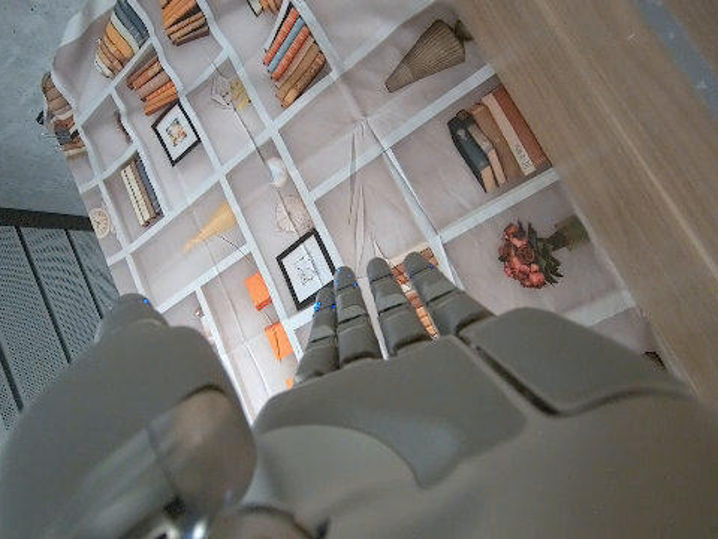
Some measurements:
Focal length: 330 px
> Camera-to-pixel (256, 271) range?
about 25 in
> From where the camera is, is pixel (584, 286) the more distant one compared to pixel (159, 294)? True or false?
false
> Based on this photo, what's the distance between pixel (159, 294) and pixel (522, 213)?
about 28 in
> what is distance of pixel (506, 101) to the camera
about 21 in
